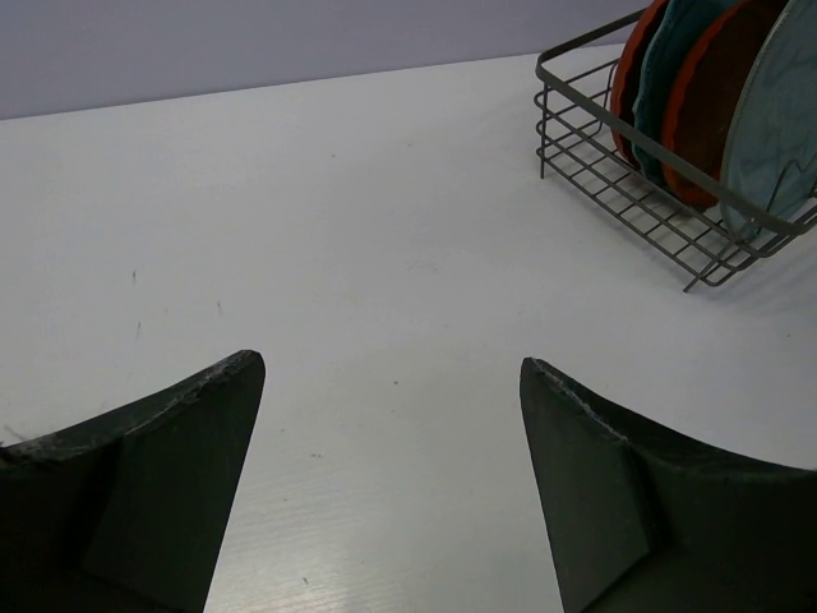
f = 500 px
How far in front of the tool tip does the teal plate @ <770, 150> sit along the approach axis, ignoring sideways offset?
10.3 in
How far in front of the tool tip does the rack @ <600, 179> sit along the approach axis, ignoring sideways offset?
13.6 in
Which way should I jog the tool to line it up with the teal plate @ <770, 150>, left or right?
right
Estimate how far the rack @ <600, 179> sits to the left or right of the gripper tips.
7.8 in right
